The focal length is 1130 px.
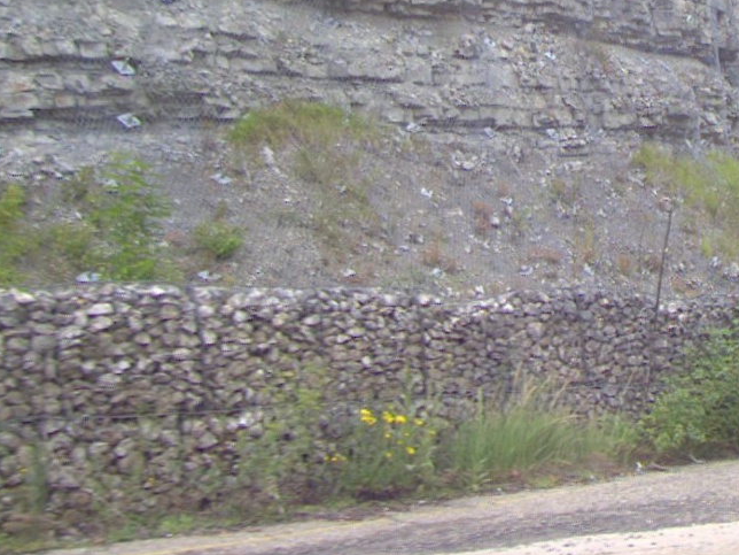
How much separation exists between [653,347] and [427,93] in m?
9.57

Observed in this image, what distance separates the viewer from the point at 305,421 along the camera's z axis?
8.68 meters

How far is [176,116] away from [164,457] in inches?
377

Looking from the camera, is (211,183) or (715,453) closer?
(715,453)

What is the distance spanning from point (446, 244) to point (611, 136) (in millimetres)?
6871

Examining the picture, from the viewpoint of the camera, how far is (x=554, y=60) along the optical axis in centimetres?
2256

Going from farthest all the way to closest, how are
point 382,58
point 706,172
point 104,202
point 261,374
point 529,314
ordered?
point 706,172 → point 382,58 → point 104,202 → point 529,314 → point 261,374

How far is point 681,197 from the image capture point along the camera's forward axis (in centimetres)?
2259

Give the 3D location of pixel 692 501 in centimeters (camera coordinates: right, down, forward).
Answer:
(244, 163, 828)

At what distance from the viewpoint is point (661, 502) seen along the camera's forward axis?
829 cm

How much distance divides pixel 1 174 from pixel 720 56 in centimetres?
2069

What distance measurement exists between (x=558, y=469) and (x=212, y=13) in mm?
10534

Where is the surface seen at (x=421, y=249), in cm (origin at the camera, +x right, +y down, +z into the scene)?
(82, -39, 1703)

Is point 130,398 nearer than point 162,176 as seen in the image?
Yes

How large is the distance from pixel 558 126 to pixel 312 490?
14.8 meters

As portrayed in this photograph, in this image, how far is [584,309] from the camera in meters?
11.1

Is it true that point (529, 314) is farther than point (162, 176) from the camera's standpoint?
No

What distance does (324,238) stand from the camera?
16311 mm

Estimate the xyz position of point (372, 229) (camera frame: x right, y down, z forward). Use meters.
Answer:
(0.09, -0.68, 17.01)

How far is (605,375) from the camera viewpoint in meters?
11.1

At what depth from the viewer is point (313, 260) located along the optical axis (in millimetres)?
15882

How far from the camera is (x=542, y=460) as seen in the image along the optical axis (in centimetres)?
980

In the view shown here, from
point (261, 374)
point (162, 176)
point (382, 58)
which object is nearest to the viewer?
point (261, 374)
